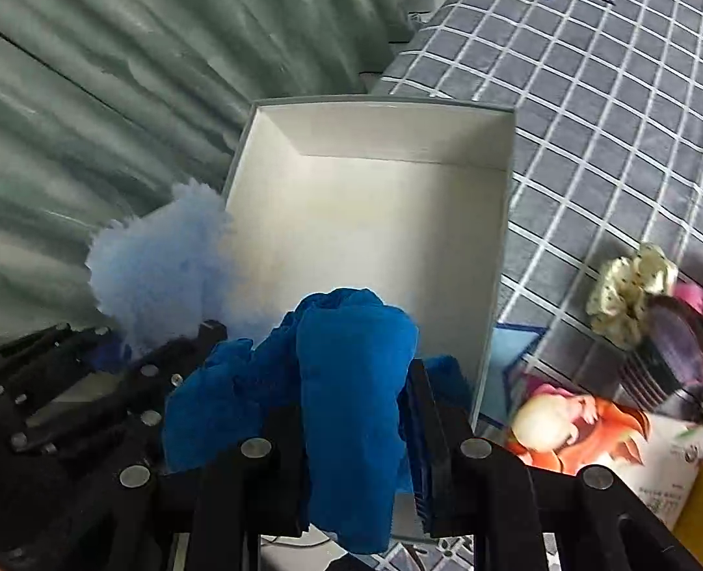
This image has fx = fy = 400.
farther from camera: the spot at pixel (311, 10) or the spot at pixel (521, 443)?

spot at pixel (311, 10)

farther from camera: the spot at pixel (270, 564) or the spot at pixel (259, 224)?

spot at pixel (270, 564)

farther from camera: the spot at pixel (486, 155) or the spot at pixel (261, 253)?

spot at pixel (261, 253)

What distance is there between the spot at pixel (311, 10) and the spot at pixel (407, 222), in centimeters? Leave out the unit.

59.7

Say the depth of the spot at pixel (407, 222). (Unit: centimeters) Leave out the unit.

32.9

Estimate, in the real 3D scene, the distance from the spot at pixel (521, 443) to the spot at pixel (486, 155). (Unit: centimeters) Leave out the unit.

21.4

